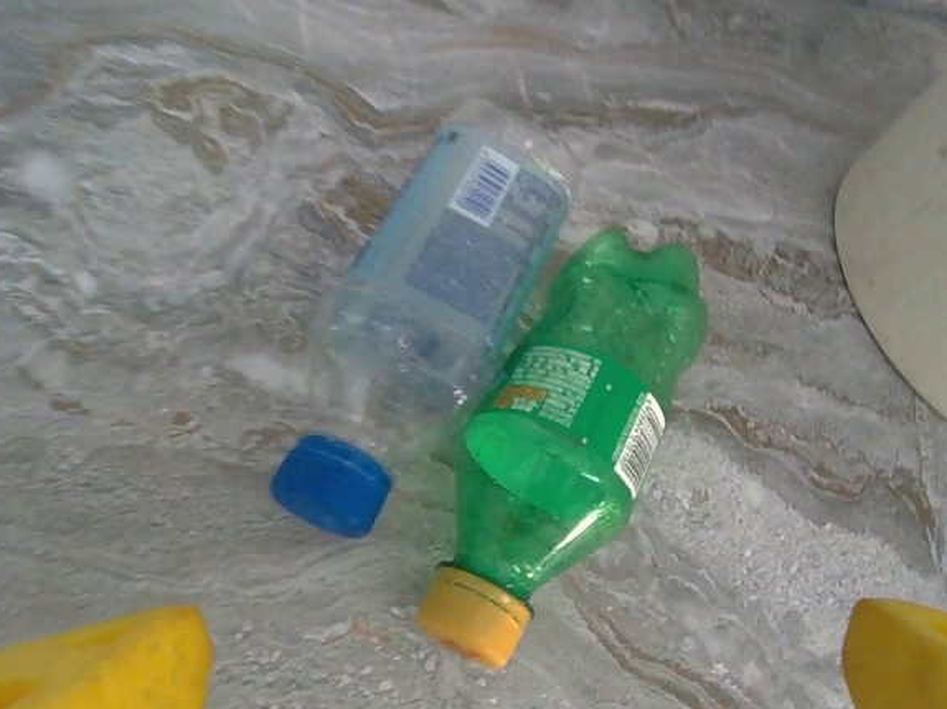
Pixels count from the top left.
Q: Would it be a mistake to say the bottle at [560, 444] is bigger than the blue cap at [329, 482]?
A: no
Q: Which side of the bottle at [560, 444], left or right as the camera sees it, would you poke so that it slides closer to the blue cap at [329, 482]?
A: right
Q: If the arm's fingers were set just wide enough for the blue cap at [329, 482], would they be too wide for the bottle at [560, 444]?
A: no
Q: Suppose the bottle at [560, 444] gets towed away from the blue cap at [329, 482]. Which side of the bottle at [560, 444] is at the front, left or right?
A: right
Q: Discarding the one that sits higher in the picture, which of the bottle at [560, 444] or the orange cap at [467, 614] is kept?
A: the orange cap
